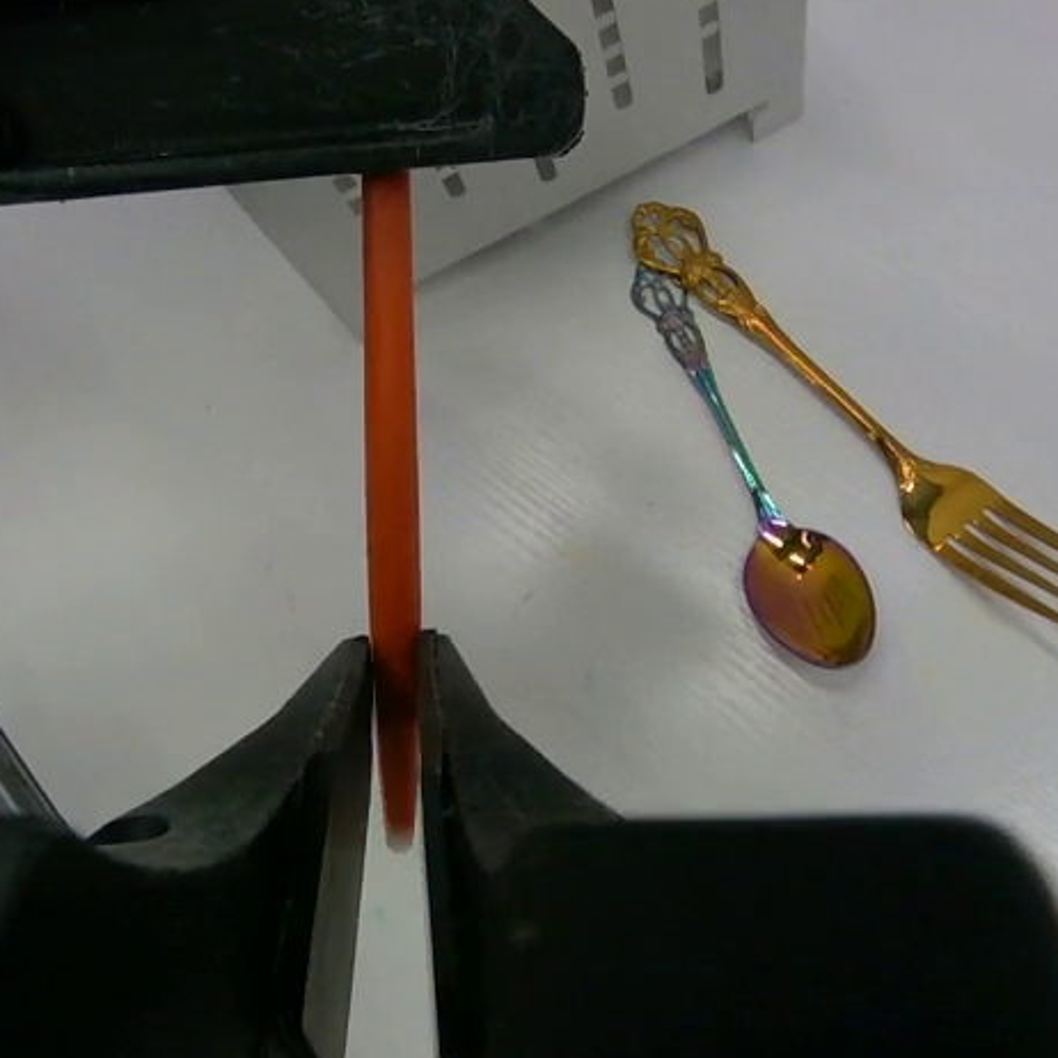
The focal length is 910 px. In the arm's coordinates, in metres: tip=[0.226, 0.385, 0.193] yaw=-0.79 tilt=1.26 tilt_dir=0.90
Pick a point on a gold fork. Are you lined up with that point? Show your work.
Gold fork: pixel (837, 401)
Going straight down, the gripper lands at: (396, 656)
Gap right in the picture ~ 0.092 m
Gap up in the picture ~ 0.111 m
Picture right, in the arm's axes = (cos(yaw), sin(yaw)) = (cos(-0.79), sin(-0.79)) = (0.704, -0.710)
Picture up, in the arm's axes = (-sin(yaw), cos(yaw)) = (0.710, 0.704)
Move = gap right * picture right + gap up * picture up = 0.092 * (0.704, -0.710) + 0.111 * (0.710, 0.704) = (0.144, 0.013) m
Goal = tip + move = (0.226, 0.385) + (0.144, 0.013) = (0.370, 0.398) m
Length of the move = sqrt(0.144**2 + 0.013**2) = 0.145 m
Lined up (within 0.02 m)? 0.145 >= 0.02, so no
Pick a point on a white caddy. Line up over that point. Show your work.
White caddy: pixel (676, 79)
Going straight down, the gripper lands at: (396, 656)
Gap right in the picture ~ 0.057 m
Gap up in the picture ~ 0.211 m
Picture right, in the arm's axes = (cos(yaw), sin(yaw)) = (cos(-0.79), sin(-0.79)) = (0.704, -0.710)
Picture up, in the arm's axes = (-sin(yaw), cos(yaw)) = (0.710, 0.704)
Move = gap right * picture right + gap up * picture up = 0.057 * (0.704, -0.710) + 0.211 * (0.710, 0.704) = (0.190, 0.108) m
Goal = tip + move = (0.226, 0.385) + (0.190, 0.108) = (0.416, 0.493) m
Length of the move = sqrt(0.190**2 + 0.108**2) = 0.219 m
Lined up before the move (within 0.02 m)? 0.219 >= 0.02, so no
